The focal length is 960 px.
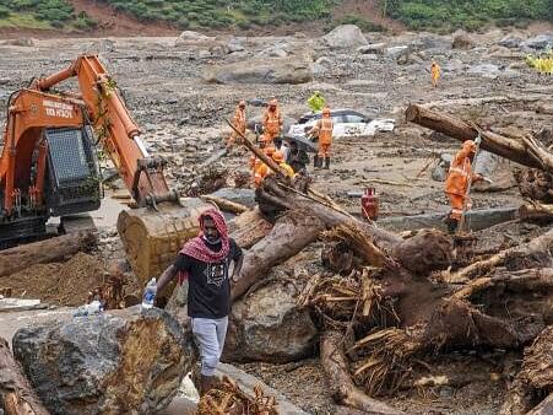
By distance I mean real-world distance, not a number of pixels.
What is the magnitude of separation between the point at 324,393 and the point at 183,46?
53900mm

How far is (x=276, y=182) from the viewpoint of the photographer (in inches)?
425

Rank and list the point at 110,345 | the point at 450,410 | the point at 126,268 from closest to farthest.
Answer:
the point at 110,345 < the point at 450,410 < the point at 126,268

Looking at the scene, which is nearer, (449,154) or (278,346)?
(278,346)

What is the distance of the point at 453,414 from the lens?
24.5ft

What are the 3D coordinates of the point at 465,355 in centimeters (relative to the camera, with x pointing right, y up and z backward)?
(162, -127, -816)

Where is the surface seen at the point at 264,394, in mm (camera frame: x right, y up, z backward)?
(-91, -1388, -7096)

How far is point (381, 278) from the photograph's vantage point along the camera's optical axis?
8.57 m

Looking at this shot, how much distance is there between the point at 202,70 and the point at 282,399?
127 ft

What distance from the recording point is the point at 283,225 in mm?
9898

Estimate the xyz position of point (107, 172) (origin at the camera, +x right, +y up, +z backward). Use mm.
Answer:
(-3431, 709, -19423)

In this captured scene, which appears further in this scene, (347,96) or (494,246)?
(347,96)

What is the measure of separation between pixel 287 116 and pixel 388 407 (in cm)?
2167

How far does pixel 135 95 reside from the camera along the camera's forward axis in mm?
36044

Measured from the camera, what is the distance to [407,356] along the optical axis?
796cm

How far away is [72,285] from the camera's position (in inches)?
434

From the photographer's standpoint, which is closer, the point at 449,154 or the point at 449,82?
the point at 449,154

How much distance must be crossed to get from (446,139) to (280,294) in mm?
15678

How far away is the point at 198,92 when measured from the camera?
1437 inches

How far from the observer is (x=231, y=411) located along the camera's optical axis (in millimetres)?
6368

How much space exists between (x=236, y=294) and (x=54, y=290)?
302cm

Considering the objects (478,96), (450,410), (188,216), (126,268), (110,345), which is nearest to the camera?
(110,345)

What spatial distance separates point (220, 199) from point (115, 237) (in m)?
1.98
